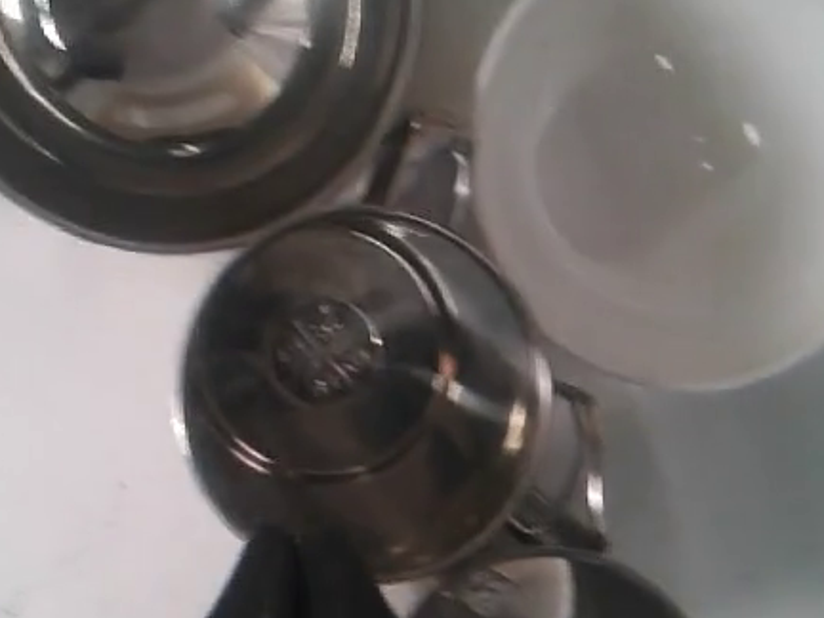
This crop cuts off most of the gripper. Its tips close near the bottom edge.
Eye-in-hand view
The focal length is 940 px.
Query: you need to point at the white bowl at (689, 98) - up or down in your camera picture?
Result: up
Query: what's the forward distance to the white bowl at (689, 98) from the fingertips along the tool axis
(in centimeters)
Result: 19.3 centimeters
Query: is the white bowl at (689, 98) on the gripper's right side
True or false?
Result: true
